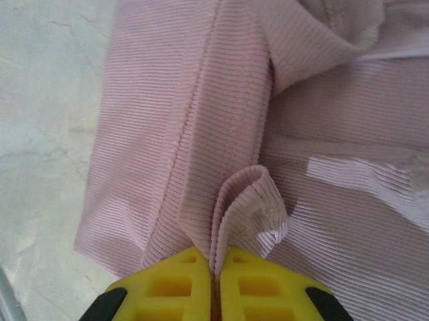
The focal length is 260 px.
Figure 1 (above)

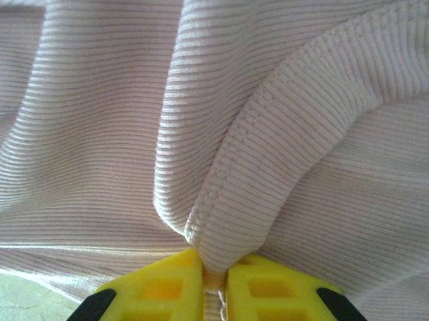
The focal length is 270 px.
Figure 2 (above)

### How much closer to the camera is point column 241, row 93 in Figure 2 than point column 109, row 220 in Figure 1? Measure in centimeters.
7.5 cm

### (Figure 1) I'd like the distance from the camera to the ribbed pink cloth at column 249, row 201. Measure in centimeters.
8.9 cm

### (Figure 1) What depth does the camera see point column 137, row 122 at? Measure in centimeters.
15.0 cm

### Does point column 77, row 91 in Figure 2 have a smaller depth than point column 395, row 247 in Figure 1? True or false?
true

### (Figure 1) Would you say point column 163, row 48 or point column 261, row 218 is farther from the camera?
point column 163, row 48

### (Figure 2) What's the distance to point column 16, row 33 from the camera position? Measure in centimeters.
8.5 cm

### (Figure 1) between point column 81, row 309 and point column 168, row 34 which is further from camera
point column 81, row 309

